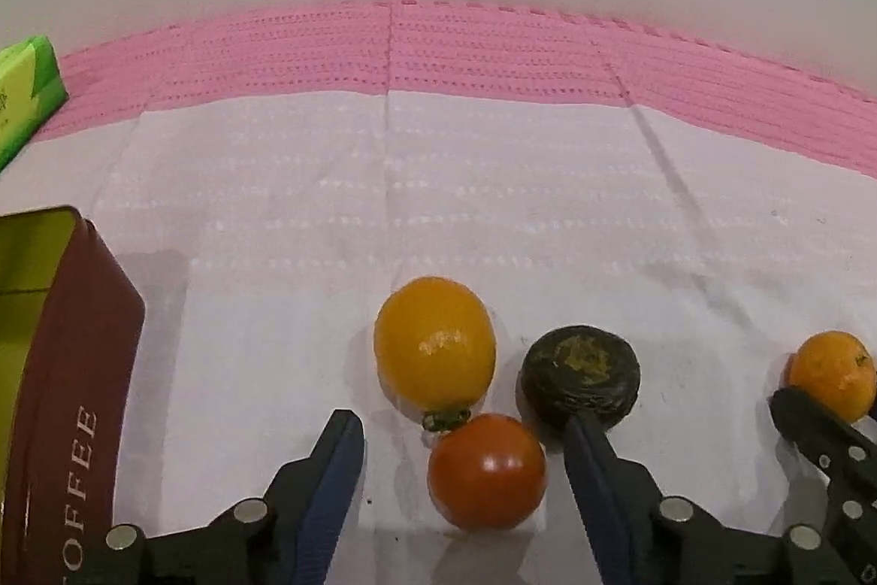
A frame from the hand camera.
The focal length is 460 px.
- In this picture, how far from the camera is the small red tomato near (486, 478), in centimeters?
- The camera is 10.7 centimeters from the small red tomato near (486, 478).
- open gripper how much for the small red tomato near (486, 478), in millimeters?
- That'd be about 30 millimeters.
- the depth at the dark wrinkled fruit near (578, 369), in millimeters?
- About 131 millimeters.
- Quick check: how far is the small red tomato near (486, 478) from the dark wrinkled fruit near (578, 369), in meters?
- It's about 0.043 meters.
